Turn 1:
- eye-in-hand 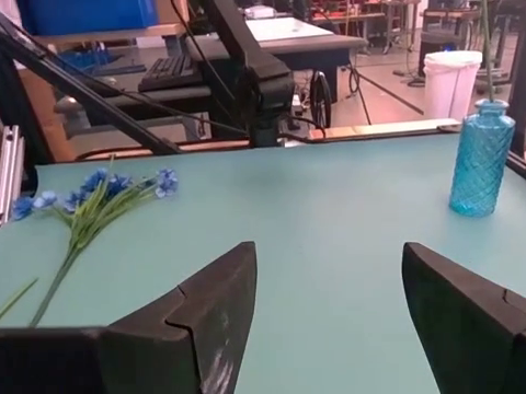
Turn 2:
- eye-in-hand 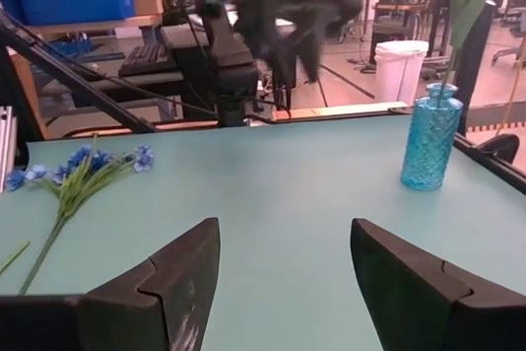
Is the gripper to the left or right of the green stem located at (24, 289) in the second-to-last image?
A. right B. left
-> A
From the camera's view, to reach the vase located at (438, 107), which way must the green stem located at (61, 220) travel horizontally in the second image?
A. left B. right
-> B
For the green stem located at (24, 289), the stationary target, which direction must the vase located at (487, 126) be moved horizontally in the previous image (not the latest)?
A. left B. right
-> A
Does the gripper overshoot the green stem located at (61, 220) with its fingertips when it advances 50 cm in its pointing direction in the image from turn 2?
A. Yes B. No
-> A
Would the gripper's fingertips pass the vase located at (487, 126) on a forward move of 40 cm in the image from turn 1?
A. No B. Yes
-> B
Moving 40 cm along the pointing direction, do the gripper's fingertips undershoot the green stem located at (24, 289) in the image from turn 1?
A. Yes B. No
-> B
